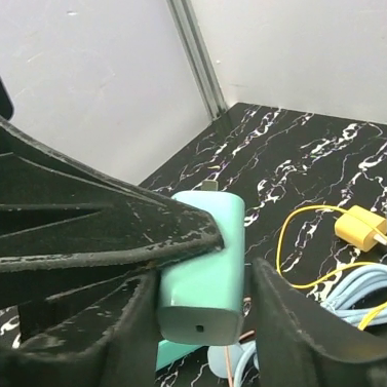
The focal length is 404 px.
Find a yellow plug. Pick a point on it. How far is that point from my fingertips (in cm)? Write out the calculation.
Where the fingertips would meet: at (206, 268), depth ≈ 14.9 cm
Yellow plug: at (361, 230), depth ≈ 44.9 cm
Ahead = object depth − fingertip depth = 44.9 − 14.9 = 30.0 cm
Right of the fingertips ≈ 17.0 cm
Down from the fingertips ≈ -0.3 cm
Total distance = √(ahead² + right² + down²) = √(30.0² + 17.0² + (-0.3)²) = 34.5 cm
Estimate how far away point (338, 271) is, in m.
0.452
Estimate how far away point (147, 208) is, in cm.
12.5
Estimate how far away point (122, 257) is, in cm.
11.2
